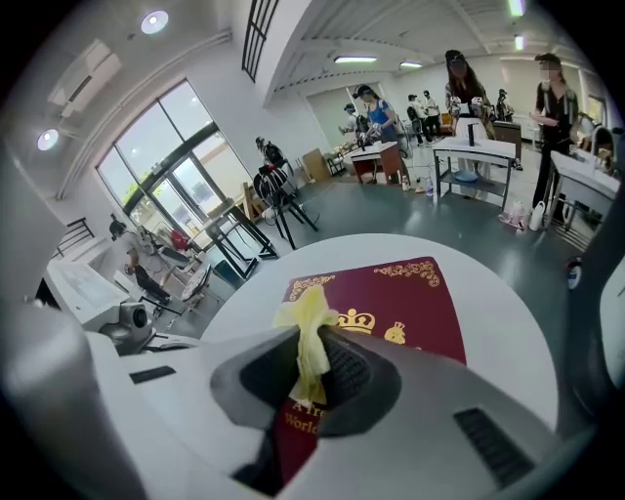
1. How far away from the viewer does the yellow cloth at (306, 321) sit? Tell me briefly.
Its depth is about 9 cm.
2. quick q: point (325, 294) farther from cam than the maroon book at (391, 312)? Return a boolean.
true
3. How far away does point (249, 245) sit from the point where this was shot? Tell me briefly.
About 244 cm from the camera.
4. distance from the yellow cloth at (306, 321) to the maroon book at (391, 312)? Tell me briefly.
Approximately 6 cm.
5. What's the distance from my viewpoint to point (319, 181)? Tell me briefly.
The camera is 360 cm from point (319, 181).
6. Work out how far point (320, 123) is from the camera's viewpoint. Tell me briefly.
343 cm from the camera.
